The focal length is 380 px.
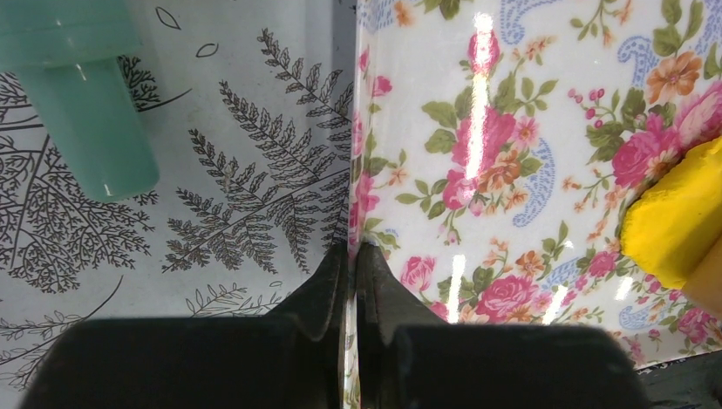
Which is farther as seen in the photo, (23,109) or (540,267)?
(540,267)

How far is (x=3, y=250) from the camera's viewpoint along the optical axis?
12.0cm

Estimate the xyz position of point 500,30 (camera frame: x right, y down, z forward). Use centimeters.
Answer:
(4.6, -5.8, 12.4)

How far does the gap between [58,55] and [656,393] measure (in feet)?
1.277

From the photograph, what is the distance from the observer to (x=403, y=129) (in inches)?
5.16

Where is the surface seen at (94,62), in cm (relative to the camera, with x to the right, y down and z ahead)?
(-5.9, -3.2, 8.3)

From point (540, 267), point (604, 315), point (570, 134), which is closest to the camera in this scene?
point (570, 134)

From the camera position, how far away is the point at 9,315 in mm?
129

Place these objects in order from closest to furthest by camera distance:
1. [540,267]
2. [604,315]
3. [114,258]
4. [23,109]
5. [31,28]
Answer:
[31,28] → [23,109] → [114,258] → [540,267] → [604,315]

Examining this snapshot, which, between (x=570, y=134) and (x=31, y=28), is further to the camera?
(x=570, y=134)

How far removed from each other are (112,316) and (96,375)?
0.138 meters

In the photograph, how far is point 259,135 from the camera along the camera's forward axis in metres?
0.124

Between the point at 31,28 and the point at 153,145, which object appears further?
the point at 153,145

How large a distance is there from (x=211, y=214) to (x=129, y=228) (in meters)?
0.027

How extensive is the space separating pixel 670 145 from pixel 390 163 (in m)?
0.133

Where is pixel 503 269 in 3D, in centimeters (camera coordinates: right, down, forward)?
(6.8, 3.1, 17.7)

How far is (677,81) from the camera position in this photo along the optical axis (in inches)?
5.95

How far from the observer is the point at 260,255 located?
14.4 centimetres

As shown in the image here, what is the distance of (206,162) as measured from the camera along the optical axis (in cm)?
12.3

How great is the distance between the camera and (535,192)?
0.160 meters

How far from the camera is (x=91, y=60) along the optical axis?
0.083 meters

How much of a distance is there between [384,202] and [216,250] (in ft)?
0.212

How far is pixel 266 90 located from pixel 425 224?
80 mm
